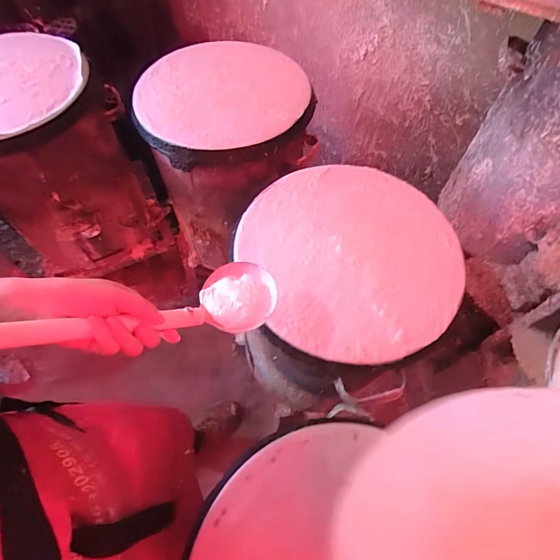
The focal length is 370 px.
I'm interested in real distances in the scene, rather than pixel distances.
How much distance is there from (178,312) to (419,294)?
0.372m

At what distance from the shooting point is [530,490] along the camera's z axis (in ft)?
1.062

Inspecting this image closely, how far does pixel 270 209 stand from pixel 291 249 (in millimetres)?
91

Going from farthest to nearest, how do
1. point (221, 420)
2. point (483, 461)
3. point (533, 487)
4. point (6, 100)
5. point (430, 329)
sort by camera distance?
point (221, 420), point (6, 100), point (430, 329), point (483, 461), point (533, 487)

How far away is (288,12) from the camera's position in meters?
1.089

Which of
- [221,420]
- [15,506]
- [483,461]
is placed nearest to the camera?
[15,506]

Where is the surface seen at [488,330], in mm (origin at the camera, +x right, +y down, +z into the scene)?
(545, 132, 975)

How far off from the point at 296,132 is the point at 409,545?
689 millimetres

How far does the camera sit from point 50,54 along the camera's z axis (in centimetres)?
80.9

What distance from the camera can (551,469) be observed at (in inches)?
12.84

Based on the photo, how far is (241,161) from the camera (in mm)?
729

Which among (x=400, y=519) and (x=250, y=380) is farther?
(x=250, y=380)

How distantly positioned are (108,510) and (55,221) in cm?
77.3

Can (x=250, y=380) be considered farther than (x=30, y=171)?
Yes

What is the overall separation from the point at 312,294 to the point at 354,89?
2.952 feet

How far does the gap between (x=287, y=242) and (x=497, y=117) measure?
555 mm

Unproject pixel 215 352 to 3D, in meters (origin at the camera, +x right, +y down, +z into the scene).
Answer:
(-0.226, 0.252, 1.286)

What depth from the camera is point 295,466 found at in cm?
47.7

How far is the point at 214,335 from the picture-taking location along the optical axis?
126.8 centimetres

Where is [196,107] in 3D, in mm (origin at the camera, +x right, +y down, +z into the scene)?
(-180, -371, 788)

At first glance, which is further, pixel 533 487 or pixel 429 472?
pixel 429 472

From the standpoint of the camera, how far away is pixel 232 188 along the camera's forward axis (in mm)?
819

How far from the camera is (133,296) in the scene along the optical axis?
1.197 ft
